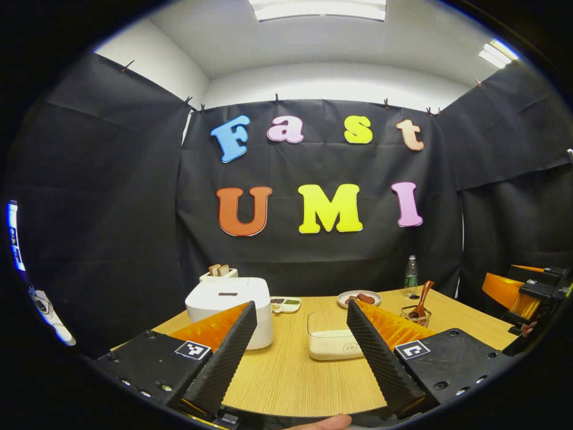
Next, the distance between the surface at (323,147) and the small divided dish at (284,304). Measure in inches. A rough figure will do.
36 in
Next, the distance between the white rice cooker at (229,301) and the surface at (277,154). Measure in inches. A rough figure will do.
36 in
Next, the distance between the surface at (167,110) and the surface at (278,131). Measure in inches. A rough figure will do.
30 in
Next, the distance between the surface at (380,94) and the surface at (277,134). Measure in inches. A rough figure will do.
34 in
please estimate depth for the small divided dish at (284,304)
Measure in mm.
708 mm
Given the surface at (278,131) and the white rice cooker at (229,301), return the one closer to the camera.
the white rice cooker at (229,301)
